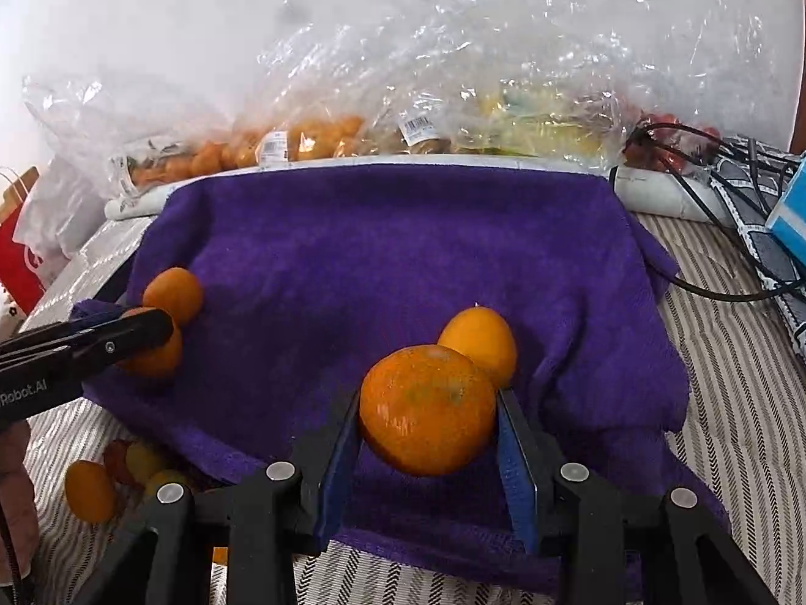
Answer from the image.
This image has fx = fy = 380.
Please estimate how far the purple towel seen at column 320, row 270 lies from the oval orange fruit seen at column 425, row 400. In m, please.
I get 0.145 metres.
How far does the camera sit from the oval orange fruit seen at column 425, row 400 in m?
The depth is 0.102 metres.
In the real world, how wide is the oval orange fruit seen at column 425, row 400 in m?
Probably around 0.039 metres.
